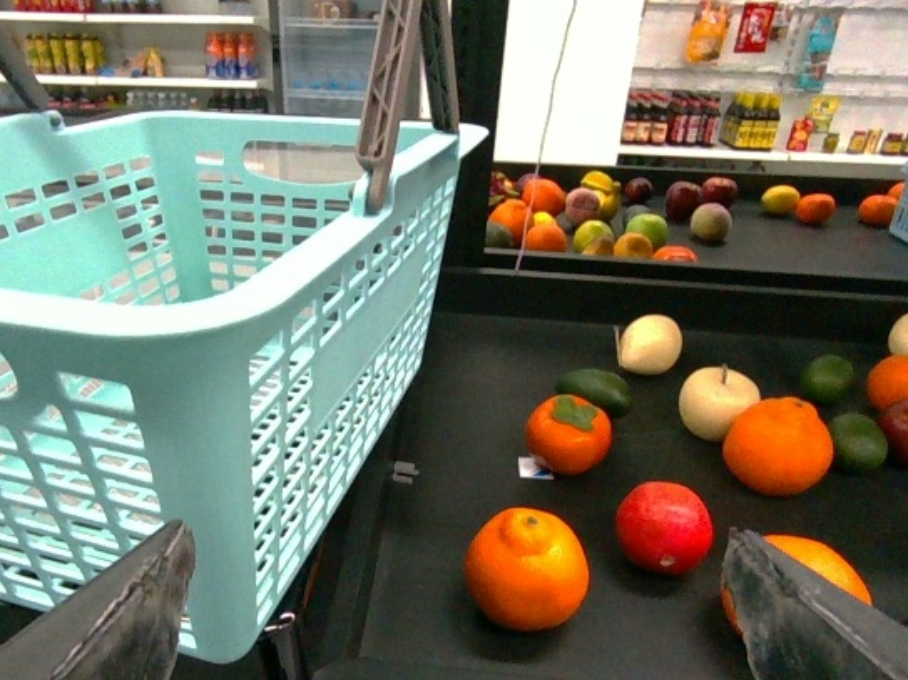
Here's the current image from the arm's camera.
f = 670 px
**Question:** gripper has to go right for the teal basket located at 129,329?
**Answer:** No.

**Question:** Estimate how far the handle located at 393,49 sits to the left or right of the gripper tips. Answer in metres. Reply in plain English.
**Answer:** The lateral offset of the handle located at 393,49 from the gripper fingertips is 0.010 m to the left.

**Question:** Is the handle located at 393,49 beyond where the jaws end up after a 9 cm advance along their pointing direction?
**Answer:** Yes.

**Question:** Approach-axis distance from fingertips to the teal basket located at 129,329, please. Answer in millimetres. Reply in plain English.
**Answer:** The approach-axis offset between the TCP and the teal basket located at 129,329 is 83 mm.

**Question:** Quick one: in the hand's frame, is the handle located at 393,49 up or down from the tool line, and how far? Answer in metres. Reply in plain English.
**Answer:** For the arm to point straight at the handle located at 393,49, its up/down shift in the gripper's own frame is 0.061 m up.

